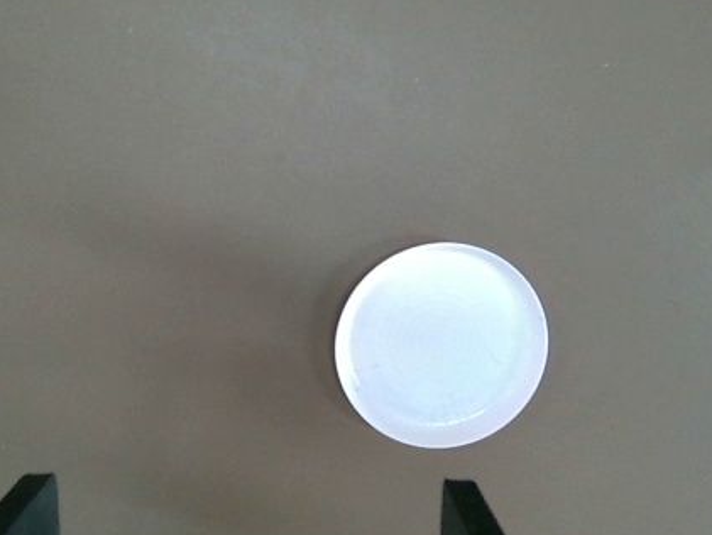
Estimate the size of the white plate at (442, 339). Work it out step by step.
Physical size ~ 18.5 cm
Edges: (335, 345), (547, 345)
Apparent size = 547 - 335 = 212 px
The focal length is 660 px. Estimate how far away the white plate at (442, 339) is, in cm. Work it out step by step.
Distance from the camera = focal length * physical size / apparent size = 660 * 18.5 / 212 = 57.6 cm
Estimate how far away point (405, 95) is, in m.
0.551
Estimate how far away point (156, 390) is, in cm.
59.2
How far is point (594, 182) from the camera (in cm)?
56.3
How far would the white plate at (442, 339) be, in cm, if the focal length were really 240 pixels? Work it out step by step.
Distance from the camera = focal length * physical size / apparent size = 240 * 18.5 / 212 = 20.9 cm
